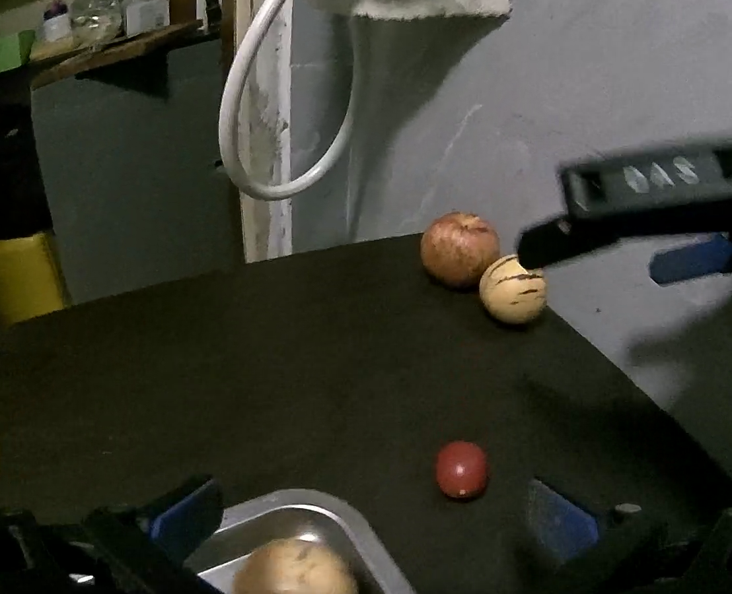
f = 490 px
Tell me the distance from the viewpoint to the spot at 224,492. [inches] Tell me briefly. From the lens, the spot at 224,492 is about 9.3 inches away.
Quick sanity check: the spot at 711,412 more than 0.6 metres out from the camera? No
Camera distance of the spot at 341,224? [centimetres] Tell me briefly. The camera sees the spot at 341,224 at a depth of 75.3 centimetres.
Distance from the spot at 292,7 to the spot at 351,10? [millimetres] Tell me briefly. As the crow flies, the spot at 351,10 to the spot at 292,7 is 169 millimetres.
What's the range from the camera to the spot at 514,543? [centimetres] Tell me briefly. Looking through the camera, the spot at 514,543 is about 22.0 centimetres away.
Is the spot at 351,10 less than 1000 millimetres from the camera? Yes
